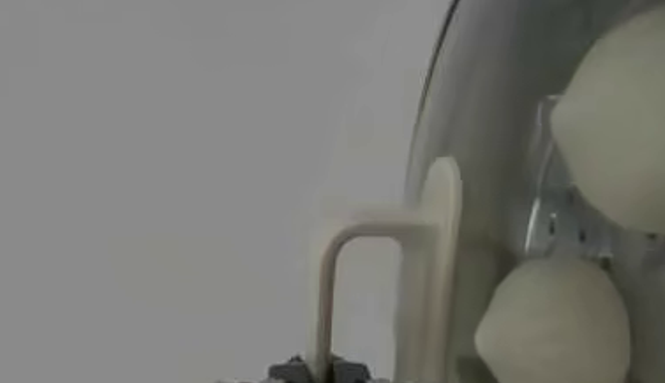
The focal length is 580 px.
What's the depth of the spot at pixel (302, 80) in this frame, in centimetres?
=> 51.2 cm
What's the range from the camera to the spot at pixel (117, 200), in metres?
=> 0.493 m
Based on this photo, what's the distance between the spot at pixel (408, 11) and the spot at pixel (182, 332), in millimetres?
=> 347 mm
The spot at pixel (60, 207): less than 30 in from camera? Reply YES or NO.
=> YES
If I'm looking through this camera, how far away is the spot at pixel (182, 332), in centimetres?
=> 50.7 cm
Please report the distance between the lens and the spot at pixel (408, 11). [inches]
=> 20.5 in
